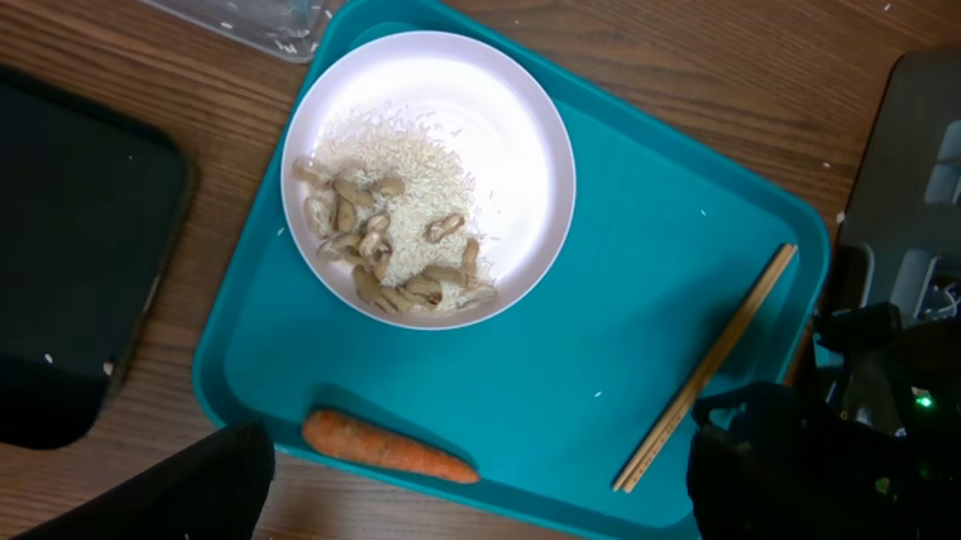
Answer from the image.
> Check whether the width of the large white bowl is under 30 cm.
Yes
